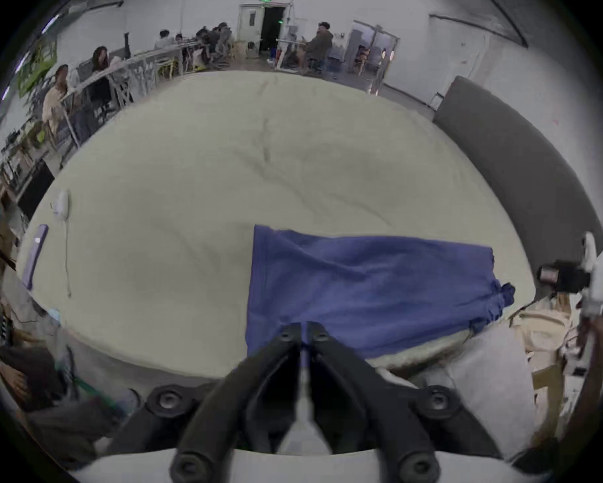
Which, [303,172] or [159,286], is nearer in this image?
[159,286]

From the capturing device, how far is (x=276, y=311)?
21.5 centimetres

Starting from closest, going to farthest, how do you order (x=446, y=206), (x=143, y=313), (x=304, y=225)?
(x=143, y=313) < (x=304, y=225) < (x=446, y=206)

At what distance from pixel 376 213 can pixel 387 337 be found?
21.5 centimetres

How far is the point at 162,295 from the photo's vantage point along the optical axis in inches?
7.57

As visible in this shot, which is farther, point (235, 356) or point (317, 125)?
point (317, 125)

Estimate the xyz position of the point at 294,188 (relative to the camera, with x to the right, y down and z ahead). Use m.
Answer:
(-0.013, -0.091, 0.316)

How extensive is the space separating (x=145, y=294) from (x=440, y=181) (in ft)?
2.507

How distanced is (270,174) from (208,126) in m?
0.253

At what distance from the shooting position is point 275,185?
312mm

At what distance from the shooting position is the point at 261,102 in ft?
1.631

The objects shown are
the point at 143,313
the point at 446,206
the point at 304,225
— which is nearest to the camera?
the point at 143,313

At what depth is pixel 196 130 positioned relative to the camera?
367 mm

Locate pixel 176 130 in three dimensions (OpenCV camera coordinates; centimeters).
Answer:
(-32.0, -28.3, 35.8)

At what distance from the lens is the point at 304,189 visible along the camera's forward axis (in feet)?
1.054

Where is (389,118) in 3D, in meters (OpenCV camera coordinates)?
(0.399, -0.557, 0.675)

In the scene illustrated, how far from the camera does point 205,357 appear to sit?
0.561 ft

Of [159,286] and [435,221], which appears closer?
[159,286]

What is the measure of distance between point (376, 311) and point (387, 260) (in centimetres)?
8.2

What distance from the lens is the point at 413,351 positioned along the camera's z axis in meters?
0.212

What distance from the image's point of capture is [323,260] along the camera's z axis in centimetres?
25.0

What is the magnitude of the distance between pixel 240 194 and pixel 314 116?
38.8 centimetres

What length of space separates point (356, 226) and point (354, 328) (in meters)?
0.161
